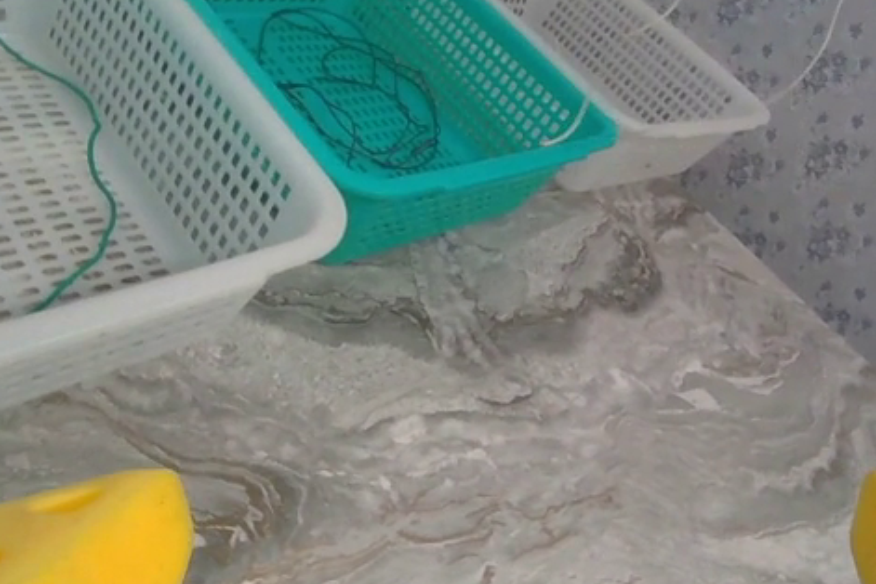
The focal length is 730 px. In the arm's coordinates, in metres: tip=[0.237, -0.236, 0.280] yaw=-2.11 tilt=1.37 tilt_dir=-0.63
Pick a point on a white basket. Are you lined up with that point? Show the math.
White basket: at (225, 199)
Spot straight below the gripper: below the picture
Error right in the picture ≈ -0.090 m
Error up in the picture ≈ 0.275 m
Picture right, in the arm's axes = (cos(yaw), sin(yaw)) = (cos(-2.11), sin(-2.11)) = (-0.513, -0.858)
Picture up, in the arm's axes = (-sin(yaw), cos(yaw)) = (0.858, -0.513)
Move = error right × picture right + error up × picture up = -0.090 × (-0.513, -0.858) + 0.275 × (0.858, -0.513) = (0.282, -0.064) m
Goal = tip + move = (0.237, -0.236) + (0.282, -0.064) = (0.519, -0.300) m
Length of the move = √(0.282² + (-0.064)²) = 0.289 m
Lined up (within 0.02 m)? 0.289 ≥ 0.02, so no
